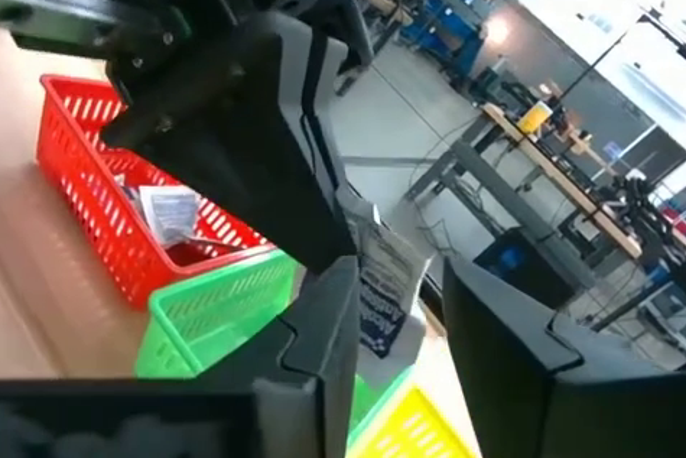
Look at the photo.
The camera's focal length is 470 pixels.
In a 180-degree rotated copy of this photo, is the gripper to the left of the white packet at x=171, y=202? yes
Should someone push the white packet at x=171, y=202 rightward, as the camera sees it, to bring it within the gripper's reach? yes
